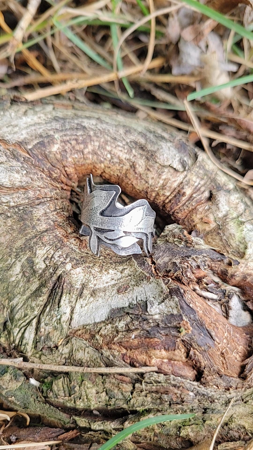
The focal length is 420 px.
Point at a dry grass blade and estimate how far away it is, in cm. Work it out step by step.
Position in the image: (87, 82)
Edge pixels: (24, 96), (163, 61)
Size in pixels = sqrt((163 - 24)**2 + (96 - 61)**2) = 143 px
Real size ~ 4.4 cm
Distance from the camera = focal length * real size / size in pixels = 420 * 4.4 / 143 = 12.9 cm
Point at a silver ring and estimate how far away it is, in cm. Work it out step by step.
Position in the image: (115, 220)
Edge pixels: (83, 197), (151, 246)
Size in pixels = sqrt((151 - 83)**2 + (246 - 197)**2) = 84 px
Real size ~ 2.7 cm
Distance from the camera = focal length * real size / size in pixels = 420 * 2.7 / 84 = 13.5 cm
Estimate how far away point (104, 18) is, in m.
0.121
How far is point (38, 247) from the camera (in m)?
0.124
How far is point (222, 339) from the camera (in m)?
0.116
